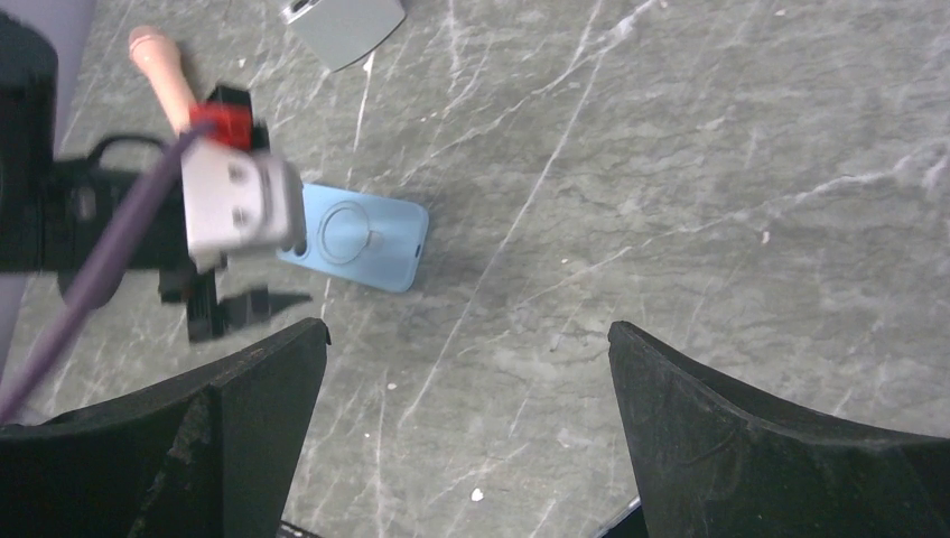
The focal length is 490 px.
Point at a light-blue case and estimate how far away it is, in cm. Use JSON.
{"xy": [368, 229], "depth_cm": 41.2}
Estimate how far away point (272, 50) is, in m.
0.51
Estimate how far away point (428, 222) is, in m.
0.40
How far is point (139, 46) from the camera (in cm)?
53.3
